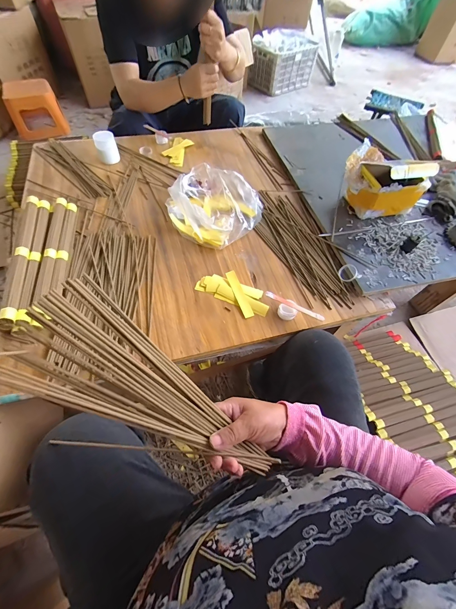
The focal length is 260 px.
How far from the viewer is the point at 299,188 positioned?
731 mm

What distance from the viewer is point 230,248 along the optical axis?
2.036 ft

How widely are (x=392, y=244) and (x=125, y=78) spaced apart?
3.049 ft

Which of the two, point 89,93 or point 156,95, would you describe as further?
point 89,93

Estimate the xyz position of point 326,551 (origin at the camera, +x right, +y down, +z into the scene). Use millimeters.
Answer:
(74, 184, 197)

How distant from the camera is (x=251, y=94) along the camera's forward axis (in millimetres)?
2061

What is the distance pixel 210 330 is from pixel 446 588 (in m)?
0.404

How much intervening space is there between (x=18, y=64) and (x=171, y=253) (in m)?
1.904

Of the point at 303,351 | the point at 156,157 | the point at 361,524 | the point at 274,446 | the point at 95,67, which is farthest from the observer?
the point at 95,67

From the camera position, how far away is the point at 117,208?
25.91 inches

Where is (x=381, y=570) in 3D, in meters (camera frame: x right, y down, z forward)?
(0.099, 0.170, 0.169)

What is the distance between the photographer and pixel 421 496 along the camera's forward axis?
0.291m

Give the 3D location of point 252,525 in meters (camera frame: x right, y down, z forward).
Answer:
(0.022, 0.198, 0.236)

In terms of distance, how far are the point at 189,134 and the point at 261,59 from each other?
1.665 m

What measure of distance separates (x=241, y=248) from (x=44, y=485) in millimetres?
541

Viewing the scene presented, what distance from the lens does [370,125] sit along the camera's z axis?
1.059 metres

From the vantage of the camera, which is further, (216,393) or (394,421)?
(216,393)

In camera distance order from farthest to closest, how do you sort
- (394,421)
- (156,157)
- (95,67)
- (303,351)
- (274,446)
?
(95,67) → (156,157) → (394,421) → (303,351) → (274,446)

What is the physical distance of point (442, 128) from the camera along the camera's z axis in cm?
101.3

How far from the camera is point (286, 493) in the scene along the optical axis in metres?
0.262

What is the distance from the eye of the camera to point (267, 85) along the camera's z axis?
6.499 ft

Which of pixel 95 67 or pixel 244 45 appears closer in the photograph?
pixel 244 45

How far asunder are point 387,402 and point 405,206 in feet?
1.686
